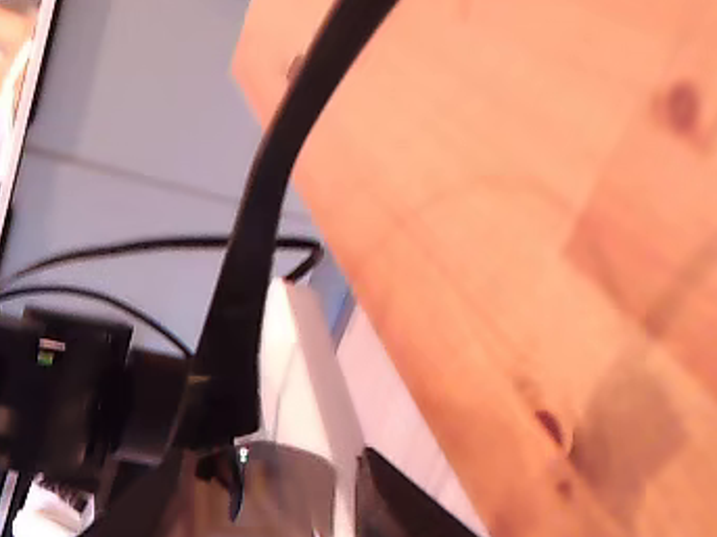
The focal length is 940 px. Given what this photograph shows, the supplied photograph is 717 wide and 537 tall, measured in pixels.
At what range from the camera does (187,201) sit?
216.8 cm

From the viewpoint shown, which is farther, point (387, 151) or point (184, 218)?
point (184, 218)

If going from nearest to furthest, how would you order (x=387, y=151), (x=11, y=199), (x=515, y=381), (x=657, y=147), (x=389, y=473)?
(x=389, y=473)
(x=657, y=147)
(x=515, y=381)
(x=387, y=151)
(x=11, y=199)

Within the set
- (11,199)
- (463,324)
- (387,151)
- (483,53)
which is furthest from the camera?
(11,199)

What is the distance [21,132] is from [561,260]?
1900 mm

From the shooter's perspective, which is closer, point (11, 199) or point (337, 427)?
point (337, 427)

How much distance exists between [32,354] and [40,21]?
5.547ft

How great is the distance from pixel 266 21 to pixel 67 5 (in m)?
1.366

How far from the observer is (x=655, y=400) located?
25.4 centimetres

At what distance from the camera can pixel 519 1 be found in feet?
1.243

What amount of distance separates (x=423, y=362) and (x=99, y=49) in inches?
71.15

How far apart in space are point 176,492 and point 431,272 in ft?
0.927

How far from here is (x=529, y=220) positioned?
0.331 m

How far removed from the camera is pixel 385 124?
1.562ft

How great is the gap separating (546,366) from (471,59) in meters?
0.157

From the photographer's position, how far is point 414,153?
1.426 ft

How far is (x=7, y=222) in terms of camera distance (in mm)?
2077

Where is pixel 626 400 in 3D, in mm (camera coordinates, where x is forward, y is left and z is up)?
(265, -72, -36)

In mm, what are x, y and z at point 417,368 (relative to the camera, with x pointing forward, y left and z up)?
(380, -23, -40)

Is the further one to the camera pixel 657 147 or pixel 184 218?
pixel 184 218

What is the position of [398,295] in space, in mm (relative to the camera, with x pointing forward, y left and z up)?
(415, -17, -12)

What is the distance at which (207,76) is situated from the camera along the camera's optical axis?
208.3 cm

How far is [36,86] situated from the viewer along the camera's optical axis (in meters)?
1.989
